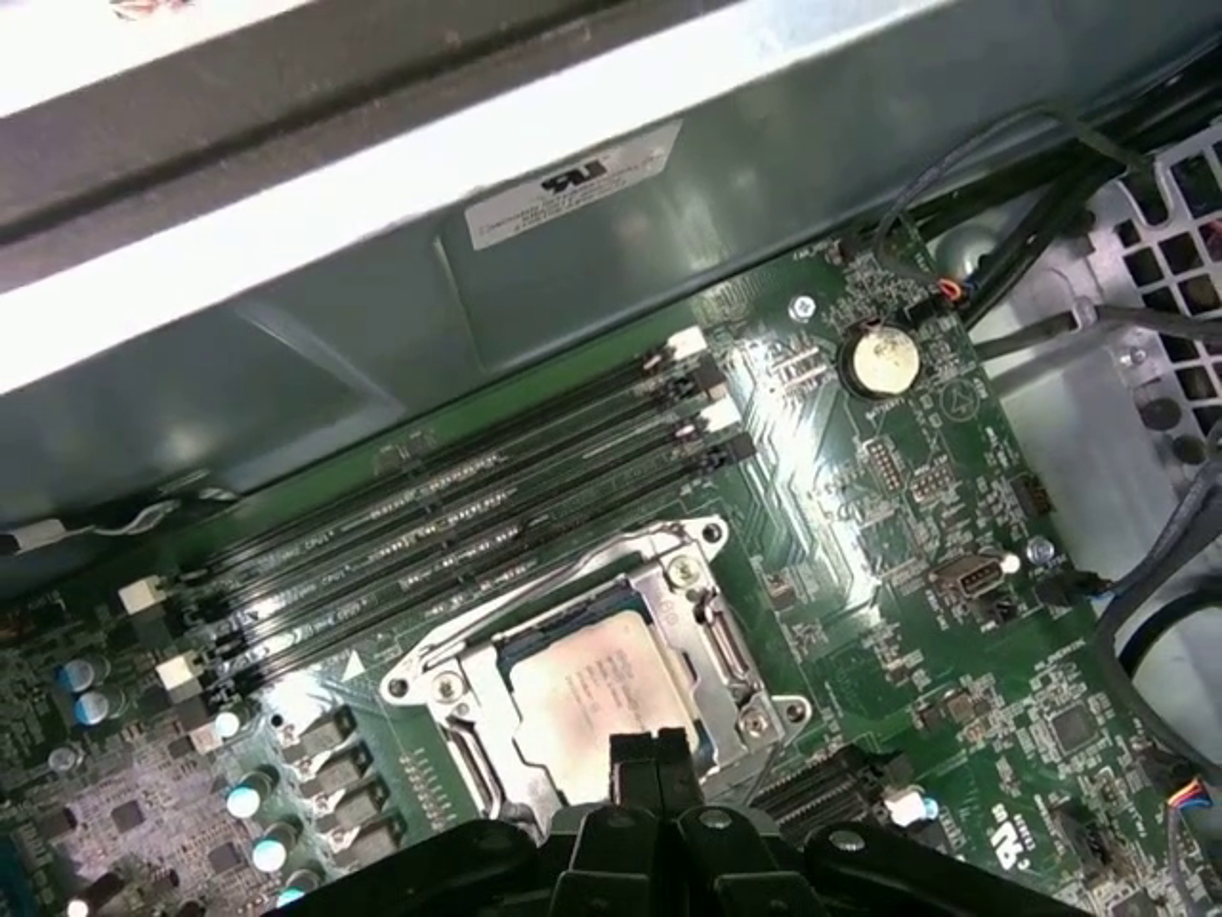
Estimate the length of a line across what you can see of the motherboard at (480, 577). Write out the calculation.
Actual size ~ 27.3 cm
Edge pixels: (75, 577), (1062, 577)
Apparent size = 1062 - 75 = 987 px
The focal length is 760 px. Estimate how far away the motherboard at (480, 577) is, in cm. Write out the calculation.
Distance = focal length * actual size / apparent size = 760 * 27.3 / 987 = 21.0 cm
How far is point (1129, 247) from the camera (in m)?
0.23
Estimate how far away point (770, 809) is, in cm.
20.7
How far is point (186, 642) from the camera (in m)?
0.18
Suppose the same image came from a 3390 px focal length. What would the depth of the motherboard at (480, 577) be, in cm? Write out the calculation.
Distance = focal length * actual size / apparent size = 3390 * 27.3 / 987 = 93.8 cm
